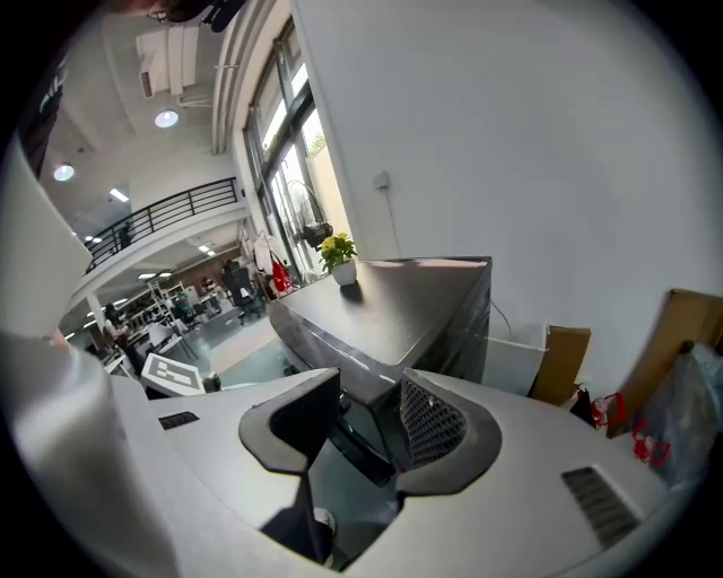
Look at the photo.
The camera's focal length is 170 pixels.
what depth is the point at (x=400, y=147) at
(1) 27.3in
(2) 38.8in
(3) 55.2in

(1) 27.3in

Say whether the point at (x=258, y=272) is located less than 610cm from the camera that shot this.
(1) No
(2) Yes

(2) Yes

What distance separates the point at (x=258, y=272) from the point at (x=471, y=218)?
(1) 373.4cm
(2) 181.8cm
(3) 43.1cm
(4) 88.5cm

(1) 373.4cm

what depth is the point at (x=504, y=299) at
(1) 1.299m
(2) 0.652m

(2) 0.652m

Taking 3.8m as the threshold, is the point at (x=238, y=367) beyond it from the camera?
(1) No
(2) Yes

(1) No

